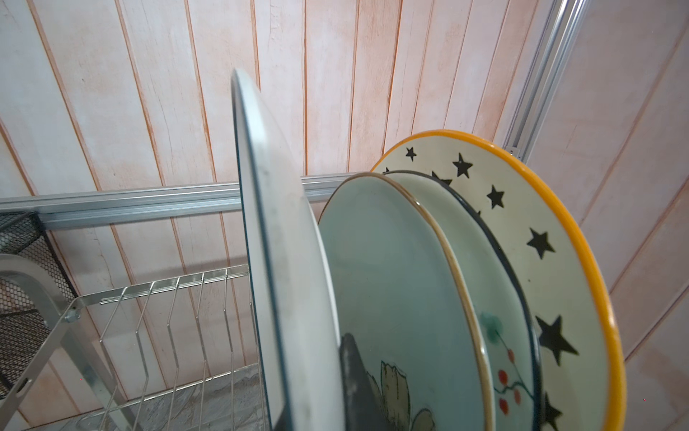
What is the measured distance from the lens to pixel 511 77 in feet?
1.462

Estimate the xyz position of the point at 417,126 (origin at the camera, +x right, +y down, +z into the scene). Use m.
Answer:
(0.158, -0.146, 0.436)

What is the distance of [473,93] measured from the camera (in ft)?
1.443

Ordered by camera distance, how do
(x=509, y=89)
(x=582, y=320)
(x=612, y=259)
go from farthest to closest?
(x=509, y=89) > (x=612, y=259) > (x=582, y=320)

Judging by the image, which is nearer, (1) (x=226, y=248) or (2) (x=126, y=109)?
(2) (x=126, y=109)

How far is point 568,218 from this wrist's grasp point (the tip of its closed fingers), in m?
0.108

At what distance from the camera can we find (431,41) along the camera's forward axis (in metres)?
0.380

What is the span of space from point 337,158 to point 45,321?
37.0 centimetres

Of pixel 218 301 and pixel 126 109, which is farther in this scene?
pixel 218 301

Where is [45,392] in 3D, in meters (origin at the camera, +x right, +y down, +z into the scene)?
(-0.492, 0.290, 0.414)

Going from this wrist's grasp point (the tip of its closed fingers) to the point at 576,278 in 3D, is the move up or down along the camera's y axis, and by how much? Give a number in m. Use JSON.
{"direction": "up", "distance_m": 0.026}

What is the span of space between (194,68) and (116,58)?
8.1 centimetres

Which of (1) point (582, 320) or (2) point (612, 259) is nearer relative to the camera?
(1) point (582, 320)

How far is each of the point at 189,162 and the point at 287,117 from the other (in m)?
0.153

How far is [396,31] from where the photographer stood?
36.0 centimetres

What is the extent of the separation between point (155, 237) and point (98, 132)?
0.483 feet

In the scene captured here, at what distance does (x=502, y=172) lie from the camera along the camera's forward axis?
0.409ft

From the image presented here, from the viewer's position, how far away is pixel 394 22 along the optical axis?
354 millimetres

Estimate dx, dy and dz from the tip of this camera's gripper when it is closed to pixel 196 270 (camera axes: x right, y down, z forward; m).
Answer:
(-0.228, 0.042, 0.315)

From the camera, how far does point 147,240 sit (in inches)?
14.43

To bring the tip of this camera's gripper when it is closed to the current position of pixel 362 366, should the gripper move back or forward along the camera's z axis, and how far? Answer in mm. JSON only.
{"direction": "back", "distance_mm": 18}

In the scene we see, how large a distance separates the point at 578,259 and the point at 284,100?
0.350 m

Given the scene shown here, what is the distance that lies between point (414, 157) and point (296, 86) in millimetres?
236

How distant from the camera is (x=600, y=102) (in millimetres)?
389

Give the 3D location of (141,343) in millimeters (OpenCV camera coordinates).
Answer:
(-339, 219, 432)

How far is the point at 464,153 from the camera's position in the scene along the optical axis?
148 mm

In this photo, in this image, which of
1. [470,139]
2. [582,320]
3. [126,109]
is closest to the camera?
[582,320]
